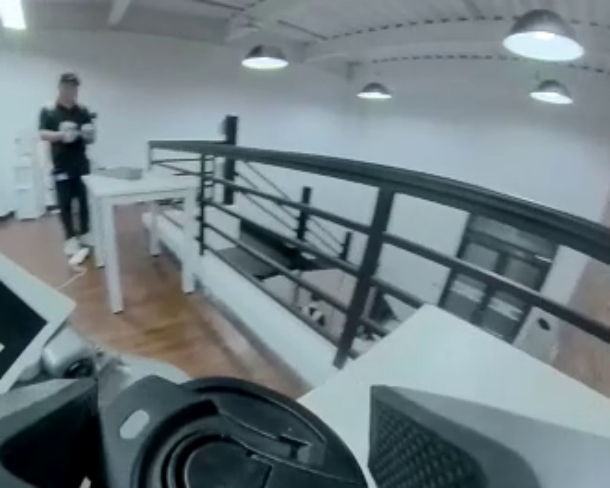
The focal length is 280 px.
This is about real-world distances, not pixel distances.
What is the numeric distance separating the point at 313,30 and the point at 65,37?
12.426 ft

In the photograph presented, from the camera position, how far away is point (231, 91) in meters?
4.129

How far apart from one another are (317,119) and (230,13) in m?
2.614

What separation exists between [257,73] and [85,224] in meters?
3.807

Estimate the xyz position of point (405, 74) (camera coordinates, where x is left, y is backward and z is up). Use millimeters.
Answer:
(-2056, -4997, 3205)

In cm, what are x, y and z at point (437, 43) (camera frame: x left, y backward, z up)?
(-196.0, -340.2, 273.0)

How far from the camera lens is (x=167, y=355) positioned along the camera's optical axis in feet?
3.829

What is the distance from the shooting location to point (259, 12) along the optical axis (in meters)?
3.119

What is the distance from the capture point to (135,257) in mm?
2023

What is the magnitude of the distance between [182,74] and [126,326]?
3828 millimetres

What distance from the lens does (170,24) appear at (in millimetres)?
3122

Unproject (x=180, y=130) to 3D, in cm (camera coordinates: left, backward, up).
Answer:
(181.9, -375.4, 175.8)

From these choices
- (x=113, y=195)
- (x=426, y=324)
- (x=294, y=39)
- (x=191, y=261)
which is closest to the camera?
(x=426, y=324)

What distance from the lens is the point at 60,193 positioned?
5.984ft

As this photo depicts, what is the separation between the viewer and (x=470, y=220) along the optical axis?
4.718 m

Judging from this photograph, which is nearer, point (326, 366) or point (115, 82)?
point (326, 366)

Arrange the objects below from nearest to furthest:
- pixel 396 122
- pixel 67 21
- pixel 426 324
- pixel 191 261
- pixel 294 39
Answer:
pixel 426 324 → pixel 191 261 → pixel 67 21 → pixel 294 39 → pixel 396 122

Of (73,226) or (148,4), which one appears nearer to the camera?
(73,226)

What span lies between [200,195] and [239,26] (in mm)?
3245

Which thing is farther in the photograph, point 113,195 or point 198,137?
point 198,137

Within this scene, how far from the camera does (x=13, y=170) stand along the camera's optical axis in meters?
2.275

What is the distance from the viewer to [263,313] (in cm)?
148.3

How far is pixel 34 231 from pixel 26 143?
4.064ft
